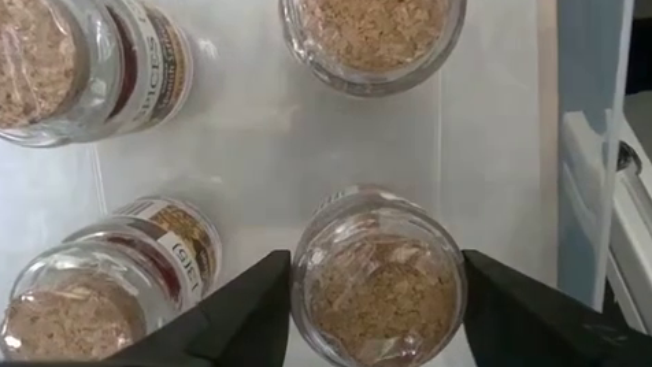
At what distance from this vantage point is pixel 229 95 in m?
0.148

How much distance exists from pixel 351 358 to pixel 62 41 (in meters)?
0.080

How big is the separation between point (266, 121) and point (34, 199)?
0.282 ft

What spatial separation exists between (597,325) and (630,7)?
12.4 cm

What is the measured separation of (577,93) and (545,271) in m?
0.065

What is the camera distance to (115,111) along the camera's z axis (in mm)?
96

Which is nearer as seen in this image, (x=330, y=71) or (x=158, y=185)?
(x=330, y=71)

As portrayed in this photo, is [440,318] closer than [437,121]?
Yes

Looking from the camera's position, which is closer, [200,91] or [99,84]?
[99,84]

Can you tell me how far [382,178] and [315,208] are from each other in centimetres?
2.6

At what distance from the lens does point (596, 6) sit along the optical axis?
14.2 cm

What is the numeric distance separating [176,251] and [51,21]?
0.060 m

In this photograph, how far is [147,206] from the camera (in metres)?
0.136

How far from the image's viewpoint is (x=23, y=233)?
0.519ft

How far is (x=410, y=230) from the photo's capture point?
0.306 ft

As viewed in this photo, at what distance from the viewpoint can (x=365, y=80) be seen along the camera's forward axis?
0.296 ft

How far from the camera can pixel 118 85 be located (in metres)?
0.092

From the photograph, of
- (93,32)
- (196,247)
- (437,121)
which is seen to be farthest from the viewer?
(437,121)

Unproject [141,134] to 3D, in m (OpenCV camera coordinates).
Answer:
(-0.062, -0.016, 0.151)

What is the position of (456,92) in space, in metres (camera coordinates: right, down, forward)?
(0.044, -0.030, 0.148)

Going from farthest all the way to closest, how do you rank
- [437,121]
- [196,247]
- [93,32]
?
[437,121], [196,247], [93,32]

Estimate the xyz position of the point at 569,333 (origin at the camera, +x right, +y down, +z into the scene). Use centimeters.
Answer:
(3.6, 2.2, 6.3)

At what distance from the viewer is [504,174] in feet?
0.507
